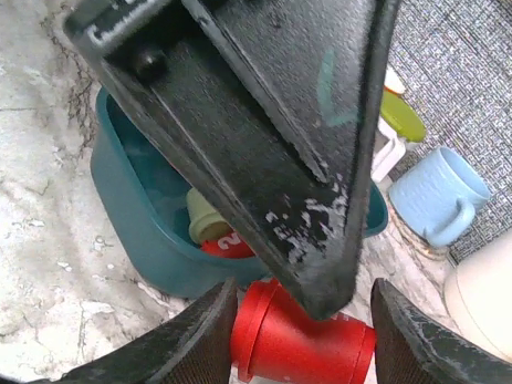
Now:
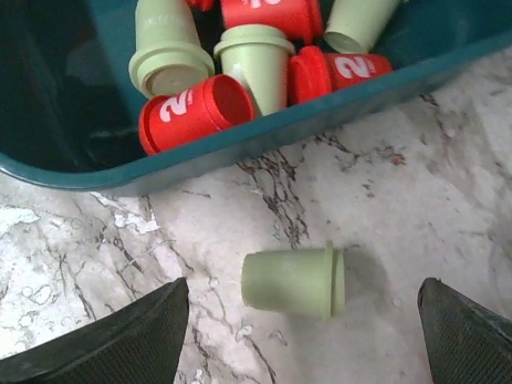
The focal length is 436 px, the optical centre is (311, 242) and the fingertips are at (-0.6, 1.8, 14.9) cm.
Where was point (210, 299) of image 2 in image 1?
[237, 370]
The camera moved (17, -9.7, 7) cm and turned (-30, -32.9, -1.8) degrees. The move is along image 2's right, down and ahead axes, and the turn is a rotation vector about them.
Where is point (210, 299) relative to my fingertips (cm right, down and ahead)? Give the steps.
In image 1: (237, 370)
Lens distortion: small
Without the rotation = (237, 370) rotated by (30, 32.9, 1.8) degrees = (504, 132)
Parallax in x = 504 - 210 = 294 px
Pixels from centre = 504 - 311 = 193 px
Depth = (focal length · move right - pixels from centre · move ahead) / parallax = (436 · 17 - 193 · 7) / 294 = (7412 - 1351) / 294 = 6061 / 294 = 20.6 cm
Right of the camera = (x - centre x) · depth / focal length = (210 - 311) · 20.6 / 436 = -4.8 cm
Down from the camera = (y - centre y) · depth / focal length = (299 - 242) · 20.6 / 436 = 2.7 cm
Offset = (right, down, depth) - fingertips = (-4.8, 2.7, 20.6) - (-0.6, 1.8, 14.9) = (-4.2, 0.9, 5.7) cm
Between the fingers? no
